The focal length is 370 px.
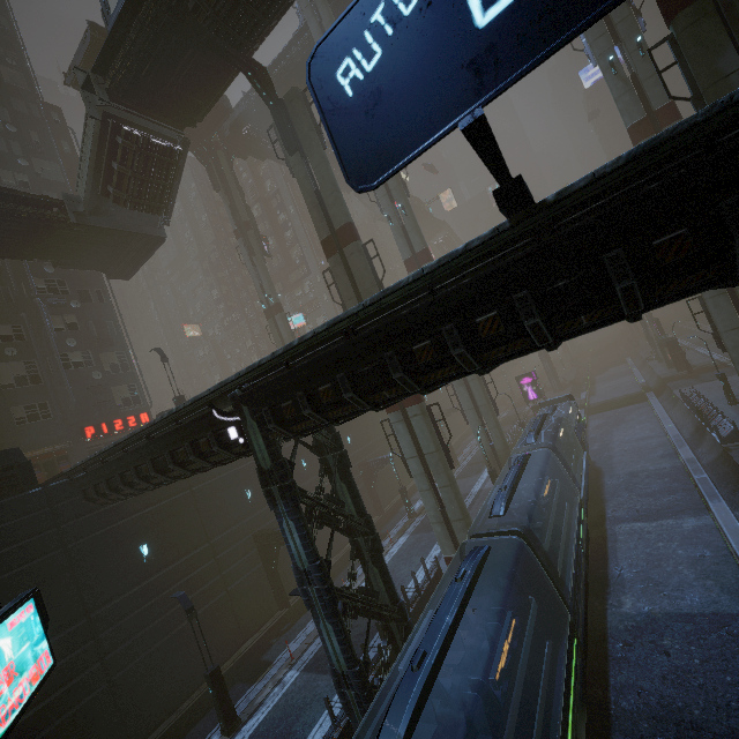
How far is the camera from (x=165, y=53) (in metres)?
17.7

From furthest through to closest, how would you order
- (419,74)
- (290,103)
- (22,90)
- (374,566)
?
(22,90), (290,103), (374,566), (419,74)

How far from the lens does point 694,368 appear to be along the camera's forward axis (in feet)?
133

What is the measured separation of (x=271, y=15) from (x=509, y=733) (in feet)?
85.4

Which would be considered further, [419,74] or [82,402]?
[82,402]

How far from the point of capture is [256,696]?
16.1m

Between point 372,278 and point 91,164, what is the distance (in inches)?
680

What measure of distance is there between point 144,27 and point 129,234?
39.2 feet

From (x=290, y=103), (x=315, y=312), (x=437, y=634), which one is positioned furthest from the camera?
(x=315, y=312)

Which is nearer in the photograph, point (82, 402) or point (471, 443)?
point (82, 402)

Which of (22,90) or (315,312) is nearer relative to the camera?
(22,90)

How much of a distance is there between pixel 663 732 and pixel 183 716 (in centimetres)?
1867

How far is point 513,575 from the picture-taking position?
10773 mm

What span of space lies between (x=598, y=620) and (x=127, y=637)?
20292 mm

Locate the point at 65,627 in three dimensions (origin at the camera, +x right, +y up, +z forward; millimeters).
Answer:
(-12866, -10913, 15625)

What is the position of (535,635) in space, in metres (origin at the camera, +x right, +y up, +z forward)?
(4.80, -7.72, 10.71)

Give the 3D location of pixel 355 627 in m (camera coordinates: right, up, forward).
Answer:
(-0.71, -12.77, 18.28)

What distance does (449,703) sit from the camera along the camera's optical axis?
8.52 m

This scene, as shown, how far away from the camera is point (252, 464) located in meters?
24.9

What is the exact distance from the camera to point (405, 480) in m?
39.0

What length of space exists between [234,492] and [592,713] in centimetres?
1979

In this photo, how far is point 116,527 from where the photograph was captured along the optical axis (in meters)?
17.8

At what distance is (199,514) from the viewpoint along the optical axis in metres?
21.4
